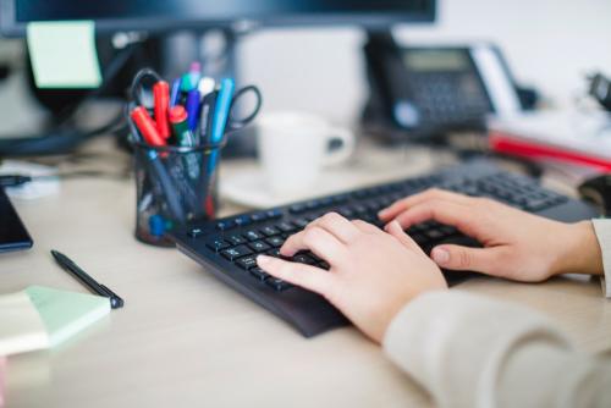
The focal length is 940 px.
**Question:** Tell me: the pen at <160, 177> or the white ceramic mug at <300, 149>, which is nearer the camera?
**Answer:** pen

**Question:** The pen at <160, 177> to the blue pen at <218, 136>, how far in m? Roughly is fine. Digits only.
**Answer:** 0.07

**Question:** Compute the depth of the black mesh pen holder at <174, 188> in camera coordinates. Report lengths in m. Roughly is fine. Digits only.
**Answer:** 0.89

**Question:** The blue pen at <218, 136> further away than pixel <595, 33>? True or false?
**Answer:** False

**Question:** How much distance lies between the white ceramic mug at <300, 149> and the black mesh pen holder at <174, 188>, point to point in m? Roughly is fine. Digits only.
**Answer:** 0.20

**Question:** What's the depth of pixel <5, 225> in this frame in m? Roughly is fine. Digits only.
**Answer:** 0.89

